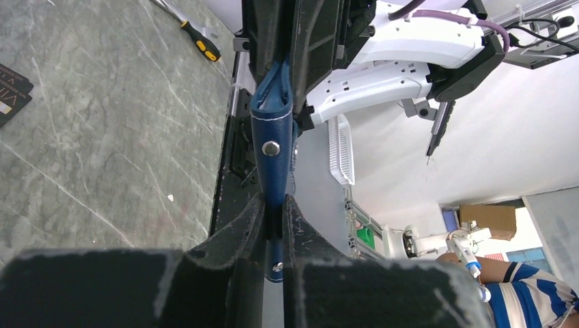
| the black card seen at (18, 82) side relative to gripper (left/right) | left |
| end effector to the black card seen at (18, 82) axial | 6.3 inches |
